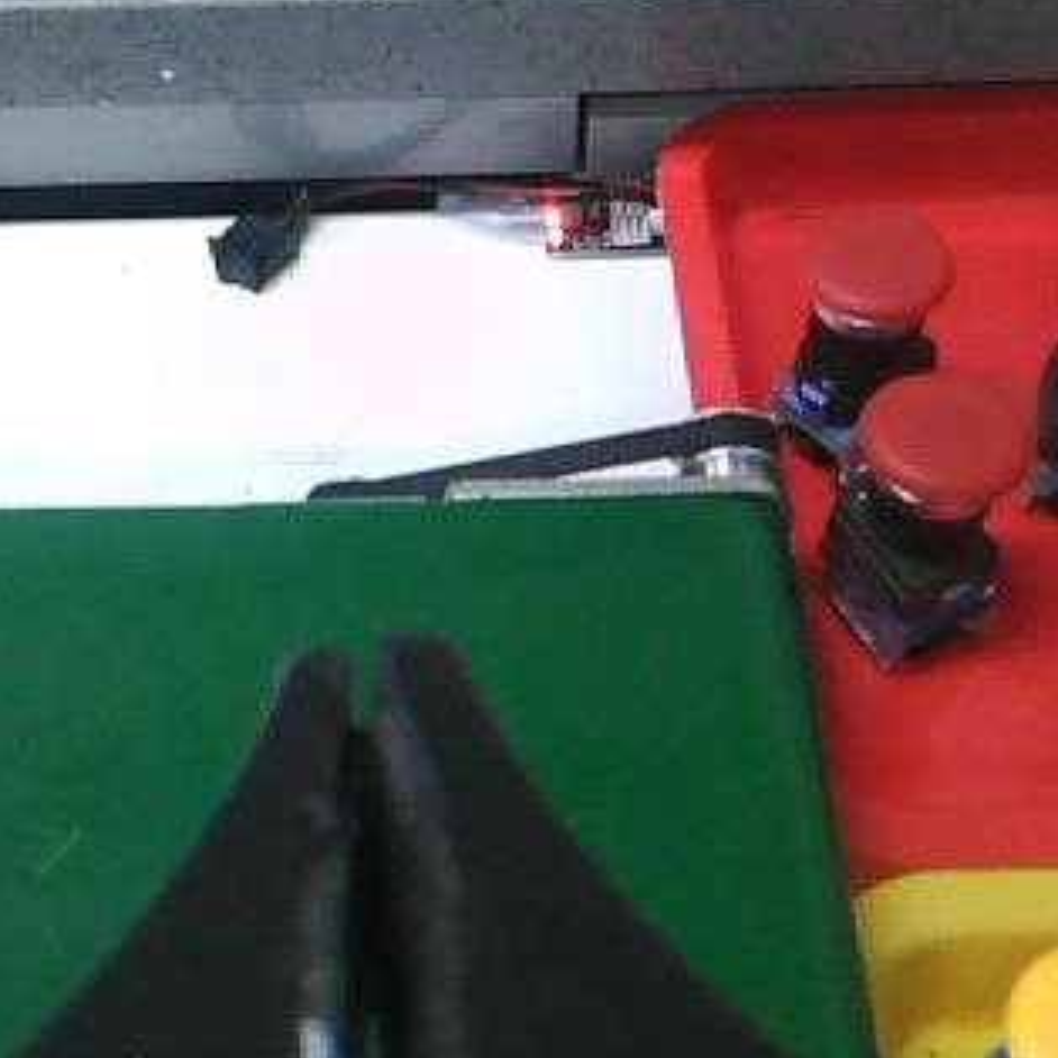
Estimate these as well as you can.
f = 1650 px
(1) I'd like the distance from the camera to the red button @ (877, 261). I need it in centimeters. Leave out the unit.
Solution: 42.1
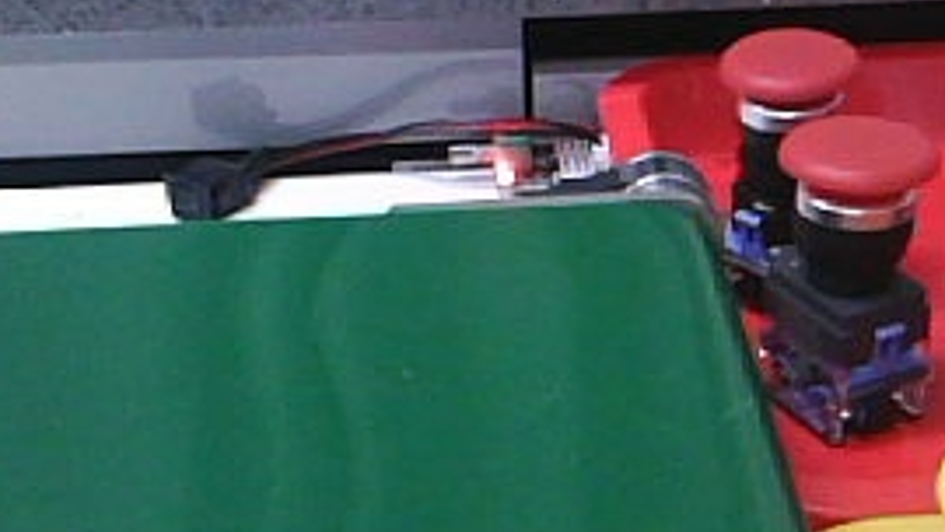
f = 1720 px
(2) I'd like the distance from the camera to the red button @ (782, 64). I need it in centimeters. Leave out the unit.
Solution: 46.6
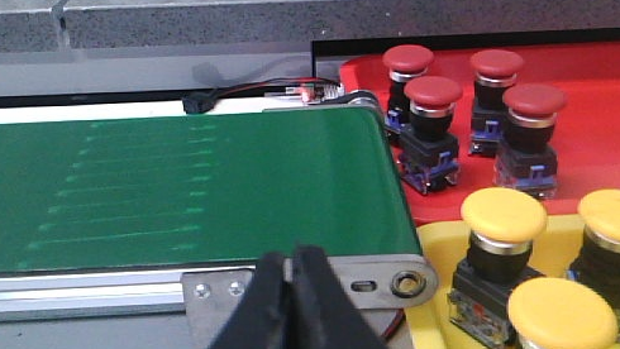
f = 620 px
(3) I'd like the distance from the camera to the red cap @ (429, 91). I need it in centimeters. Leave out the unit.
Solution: 41.5
